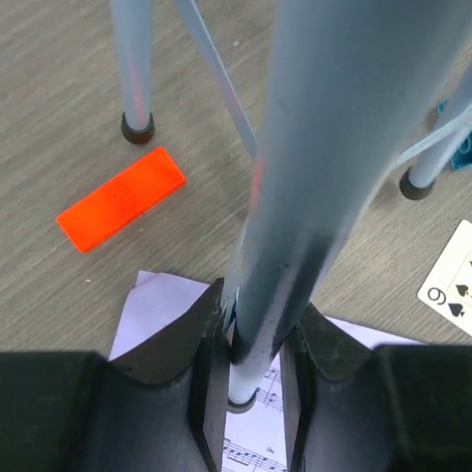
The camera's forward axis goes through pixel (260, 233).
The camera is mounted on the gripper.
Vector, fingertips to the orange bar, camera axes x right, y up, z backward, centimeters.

(-7.6, 4.3, -11.1)

